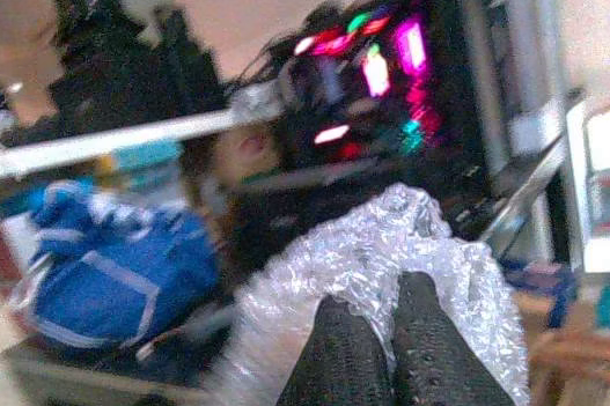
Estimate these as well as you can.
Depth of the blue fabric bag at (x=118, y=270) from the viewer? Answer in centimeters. 63.0 cm
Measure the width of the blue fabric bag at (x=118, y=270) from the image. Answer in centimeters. 25.4 cm
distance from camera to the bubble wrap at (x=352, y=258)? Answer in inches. 4.2 in
